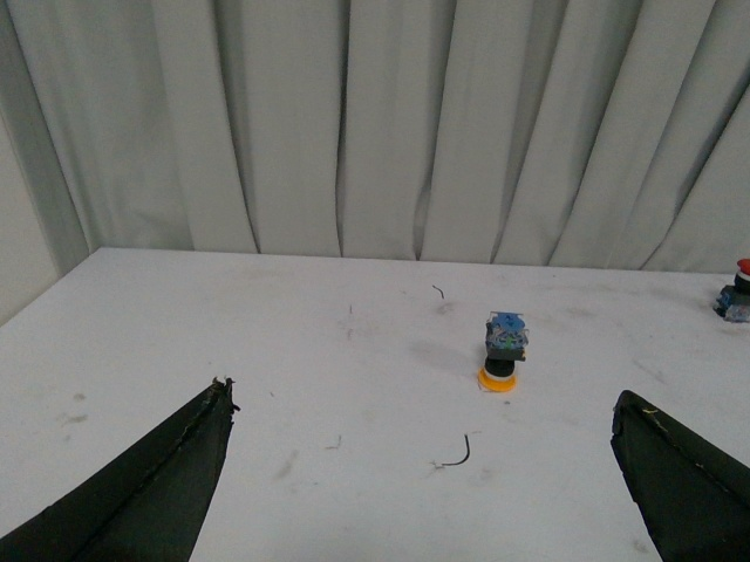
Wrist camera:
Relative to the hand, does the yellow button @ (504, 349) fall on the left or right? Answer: Looks like right.
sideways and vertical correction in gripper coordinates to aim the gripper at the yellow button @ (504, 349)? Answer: It's 11.4 centimetres to the right and 20.3 centimetres down in the gripper's frame.
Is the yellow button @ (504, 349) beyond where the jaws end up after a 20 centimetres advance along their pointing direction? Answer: yep
